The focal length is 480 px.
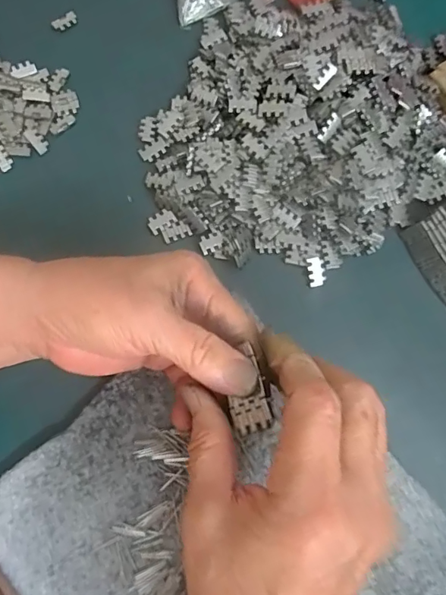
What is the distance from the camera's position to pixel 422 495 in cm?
31.9

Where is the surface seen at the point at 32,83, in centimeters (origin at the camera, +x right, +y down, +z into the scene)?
(-14.2, -16.0, 32.4)

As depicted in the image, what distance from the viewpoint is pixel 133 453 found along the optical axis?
0.959ft

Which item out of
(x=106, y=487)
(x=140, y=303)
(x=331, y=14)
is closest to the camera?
(x=140, y=303)

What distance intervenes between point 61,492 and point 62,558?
3.3 centimetres

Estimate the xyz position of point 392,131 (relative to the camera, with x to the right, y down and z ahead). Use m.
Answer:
(0.112, -0.115, 0.335)

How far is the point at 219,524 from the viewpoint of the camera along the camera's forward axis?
0.204m

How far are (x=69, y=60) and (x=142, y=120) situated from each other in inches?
3.10

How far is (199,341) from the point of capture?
0.221 m

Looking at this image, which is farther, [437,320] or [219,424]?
[437,320]

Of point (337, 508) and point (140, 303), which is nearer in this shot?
point (337, 508)

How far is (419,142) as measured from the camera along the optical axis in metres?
0.351

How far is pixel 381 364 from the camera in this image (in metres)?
0.336

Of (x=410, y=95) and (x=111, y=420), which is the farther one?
(x=410, y=95)

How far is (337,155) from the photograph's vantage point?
325 mm

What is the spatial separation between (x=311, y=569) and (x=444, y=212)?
25.0 centimetres

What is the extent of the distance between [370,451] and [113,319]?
11.9cm

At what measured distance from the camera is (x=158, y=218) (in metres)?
0.323

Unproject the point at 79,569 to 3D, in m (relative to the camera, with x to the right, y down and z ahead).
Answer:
(-0.082, 0.148, 0.275)

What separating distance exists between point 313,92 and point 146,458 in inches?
10.35

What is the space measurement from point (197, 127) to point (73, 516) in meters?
0.261

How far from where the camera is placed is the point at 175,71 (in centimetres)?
34.6

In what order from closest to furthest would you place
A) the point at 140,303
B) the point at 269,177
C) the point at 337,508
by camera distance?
the point at 337,508, the point at 140,303, the point at 269,177
